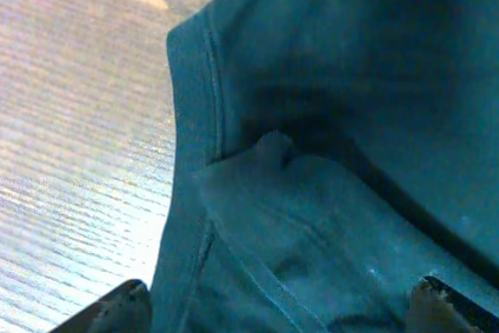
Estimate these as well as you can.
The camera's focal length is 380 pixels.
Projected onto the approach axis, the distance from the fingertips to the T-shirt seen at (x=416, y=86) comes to 9.5 cm.
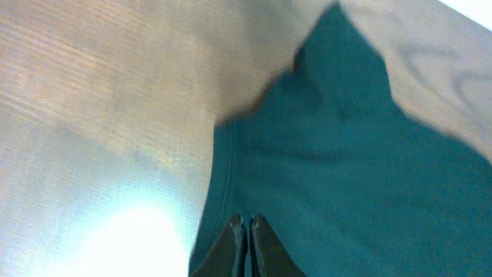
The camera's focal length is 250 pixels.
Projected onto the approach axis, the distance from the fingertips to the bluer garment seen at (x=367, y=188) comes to 18.3 cm.
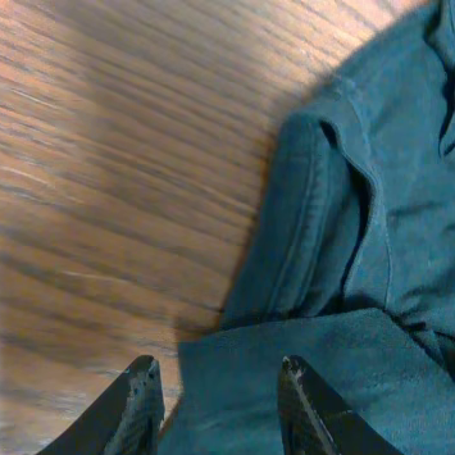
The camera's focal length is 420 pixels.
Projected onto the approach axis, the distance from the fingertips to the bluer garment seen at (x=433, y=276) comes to 6.5 cm.
